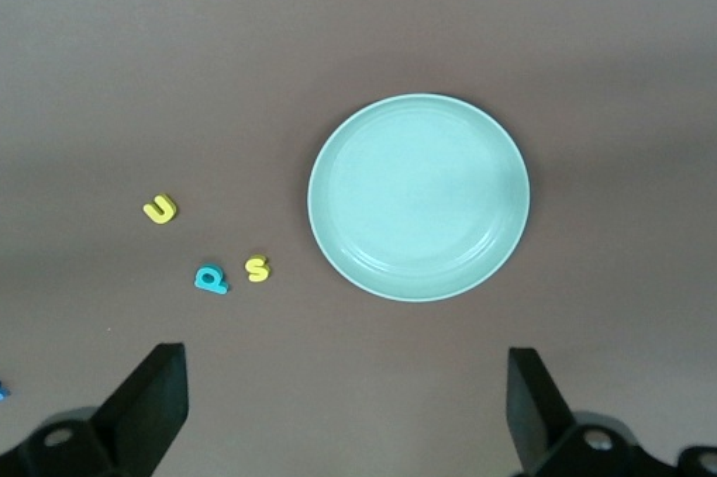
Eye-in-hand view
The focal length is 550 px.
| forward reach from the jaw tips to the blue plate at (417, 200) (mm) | 344 |
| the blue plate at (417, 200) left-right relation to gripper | right |
